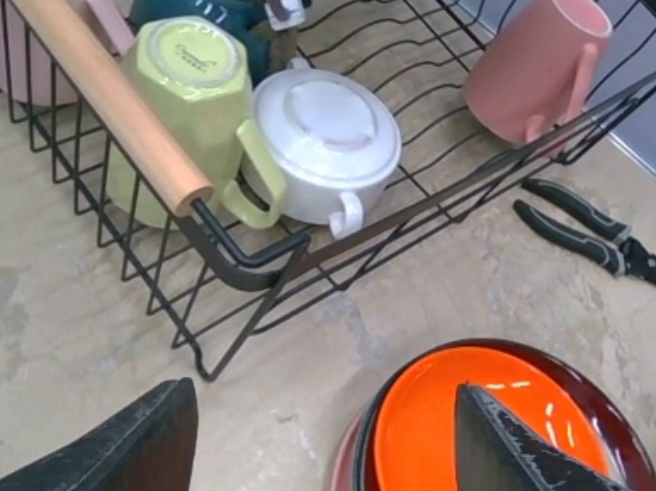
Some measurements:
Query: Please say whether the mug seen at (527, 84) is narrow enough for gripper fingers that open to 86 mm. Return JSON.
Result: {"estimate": false}
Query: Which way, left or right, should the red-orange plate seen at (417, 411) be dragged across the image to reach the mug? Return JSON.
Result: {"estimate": "right"}
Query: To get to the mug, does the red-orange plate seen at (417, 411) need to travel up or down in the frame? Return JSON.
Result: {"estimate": "up"}
